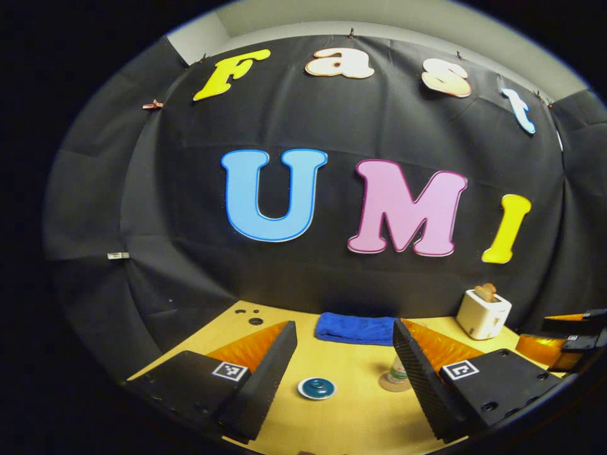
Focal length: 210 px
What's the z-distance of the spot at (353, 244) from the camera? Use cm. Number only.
61.8
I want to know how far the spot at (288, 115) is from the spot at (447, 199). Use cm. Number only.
58.2
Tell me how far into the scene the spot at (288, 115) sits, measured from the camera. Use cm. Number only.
56.4
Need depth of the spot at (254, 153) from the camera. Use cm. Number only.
60.2
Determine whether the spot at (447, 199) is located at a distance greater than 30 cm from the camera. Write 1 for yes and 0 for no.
1
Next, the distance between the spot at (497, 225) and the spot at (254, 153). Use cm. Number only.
88.0
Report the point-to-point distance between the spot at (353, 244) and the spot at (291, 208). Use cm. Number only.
22.8
